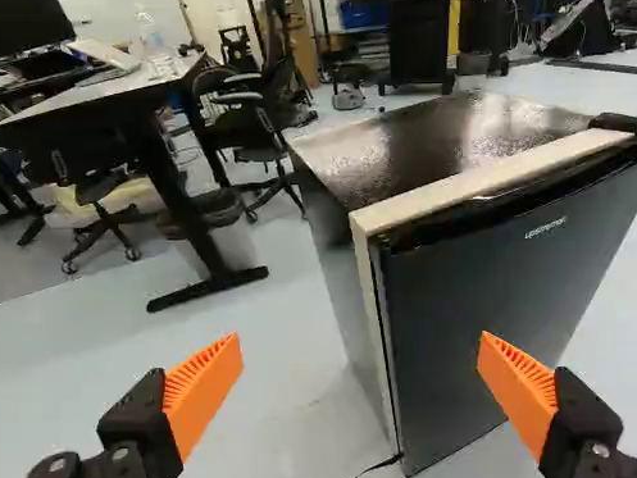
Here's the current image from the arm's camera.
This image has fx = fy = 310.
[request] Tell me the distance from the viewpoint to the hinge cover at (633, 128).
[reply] 15.3 in
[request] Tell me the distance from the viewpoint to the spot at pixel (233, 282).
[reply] 60.2 in
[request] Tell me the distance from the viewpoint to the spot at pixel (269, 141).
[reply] 65.4 in
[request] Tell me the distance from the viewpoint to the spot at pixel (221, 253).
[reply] 58.0 in
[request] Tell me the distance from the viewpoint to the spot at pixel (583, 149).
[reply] 14.9 in
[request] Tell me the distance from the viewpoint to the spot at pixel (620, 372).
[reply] 31.2 in
